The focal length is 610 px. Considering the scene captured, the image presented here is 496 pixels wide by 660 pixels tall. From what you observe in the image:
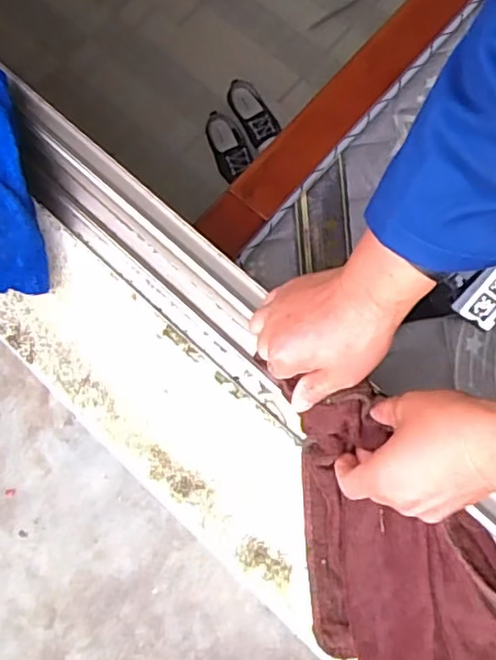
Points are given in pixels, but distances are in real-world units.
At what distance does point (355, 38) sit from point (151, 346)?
56.09 inches

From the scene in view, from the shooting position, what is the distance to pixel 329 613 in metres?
0.456

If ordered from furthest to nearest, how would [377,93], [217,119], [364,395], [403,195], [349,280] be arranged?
[217,119]
[377,93]
[364,395]
[349,280]
[403,195]

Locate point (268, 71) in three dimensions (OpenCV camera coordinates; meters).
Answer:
(0.056, -0.691, 1.587)

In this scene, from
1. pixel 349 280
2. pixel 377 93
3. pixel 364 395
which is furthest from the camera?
pixel 377 93

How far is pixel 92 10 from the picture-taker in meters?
1.625

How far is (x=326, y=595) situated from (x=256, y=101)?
1.323m

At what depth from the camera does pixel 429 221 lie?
12.82 inches

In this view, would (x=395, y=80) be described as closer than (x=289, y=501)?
No

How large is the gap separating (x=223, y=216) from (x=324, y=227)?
174mm

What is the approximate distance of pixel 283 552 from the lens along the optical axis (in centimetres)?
46.7

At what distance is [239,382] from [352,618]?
181 millimetres

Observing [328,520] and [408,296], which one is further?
[328,520]

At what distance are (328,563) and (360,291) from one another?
20.8 cm

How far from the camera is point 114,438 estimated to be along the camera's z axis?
48.1 cm

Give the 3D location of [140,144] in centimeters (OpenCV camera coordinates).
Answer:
(-27.7, -47.6, 153.1)

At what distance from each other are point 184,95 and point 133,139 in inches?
7.26

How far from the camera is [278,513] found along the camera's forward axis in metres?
0.471

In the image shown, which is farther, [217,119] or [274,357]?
[217,119]

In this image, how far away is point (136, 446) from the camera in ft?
1.576

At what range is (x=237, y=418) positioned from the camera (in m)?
0.478

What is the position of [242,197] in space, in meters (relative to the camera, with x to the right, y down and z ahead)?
(-0.010, -0.231, 1.047)

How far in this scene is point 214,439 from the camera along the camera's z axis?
47.8 cm
